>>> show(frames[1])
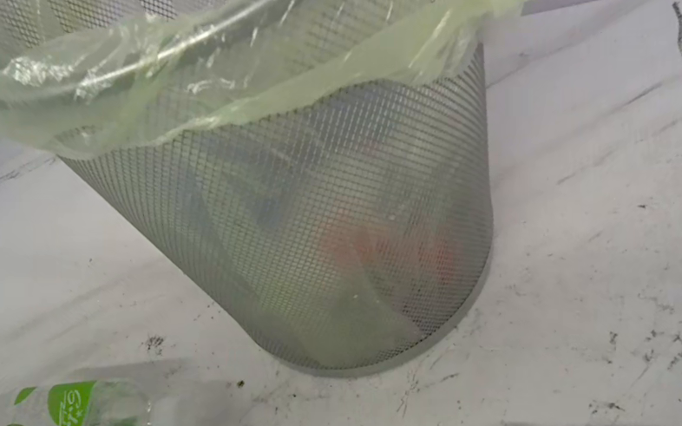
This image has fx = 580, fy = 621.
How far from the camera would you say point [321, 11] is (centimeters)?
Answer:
19.1
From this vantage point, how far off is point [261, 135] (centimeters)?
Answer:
22.3
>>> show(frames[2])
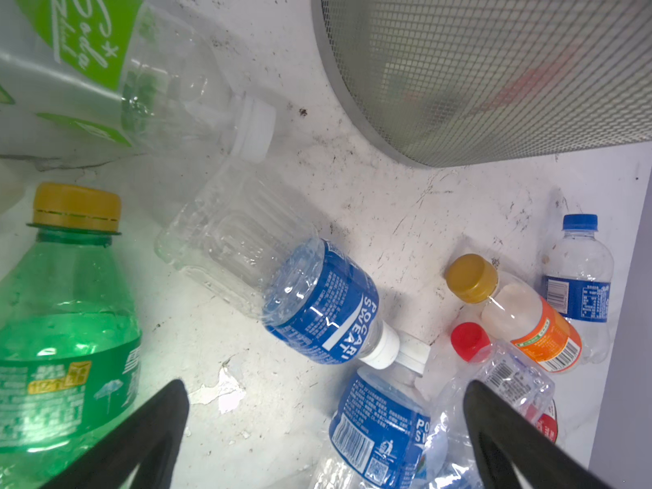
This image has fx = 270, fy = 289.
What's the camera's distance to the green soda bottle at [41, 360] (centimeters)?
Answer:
10.3
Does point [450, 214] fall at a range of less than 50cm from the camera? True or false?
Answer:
True.
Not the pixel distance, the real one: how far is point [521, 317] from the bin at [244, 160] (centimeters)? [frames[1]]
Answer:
24.9
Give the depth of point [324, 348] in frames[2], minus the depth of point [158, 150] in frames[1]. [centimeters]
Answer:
-5.8
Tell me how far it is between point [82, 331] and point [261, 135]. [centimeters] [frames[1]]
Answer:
38.8
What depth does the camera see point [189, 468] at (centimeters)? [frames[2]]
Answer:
18.5
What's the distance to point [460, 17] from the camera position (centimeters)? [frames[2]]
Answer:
11.5
